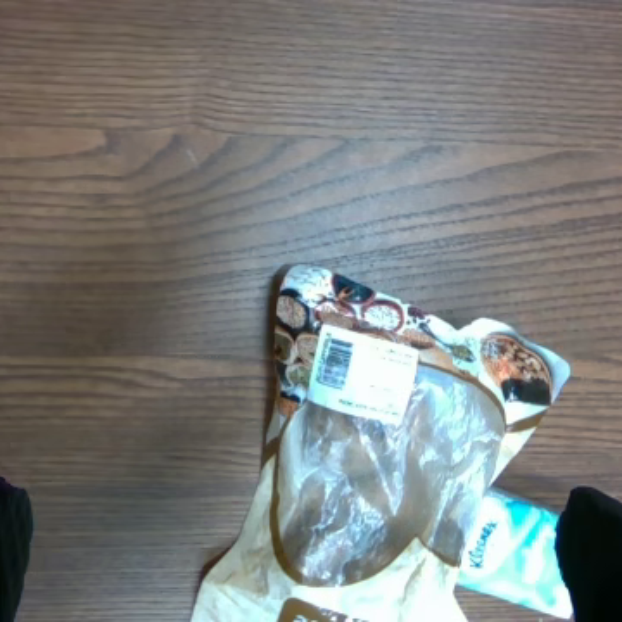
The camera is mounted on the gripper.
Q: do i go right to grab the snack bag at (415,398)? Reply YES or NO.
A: YES
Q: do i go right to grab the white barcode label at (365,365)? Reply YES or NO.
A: YES
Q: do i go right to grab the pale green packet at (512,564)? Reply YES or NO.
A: YES
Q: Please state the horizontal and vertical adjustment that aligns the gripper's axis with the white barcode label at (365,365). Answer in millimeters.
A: 36 millimeters to the right, 69 millimeters down
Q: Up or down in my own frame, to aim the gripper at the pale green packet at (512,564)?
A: Down
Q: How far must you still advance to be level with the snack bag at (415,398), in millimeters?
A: About 155 millimeters
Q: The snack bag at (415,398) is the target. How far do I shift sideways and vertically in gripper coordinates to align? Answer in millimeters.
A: 61 millimeters to the right, 84 millimeters down
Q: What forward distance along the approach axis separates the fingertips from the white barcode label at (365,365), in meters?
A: About 0.161 meters
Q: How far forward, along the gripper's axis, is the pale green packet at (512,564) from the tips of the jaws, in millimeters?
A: About 142 millimeters
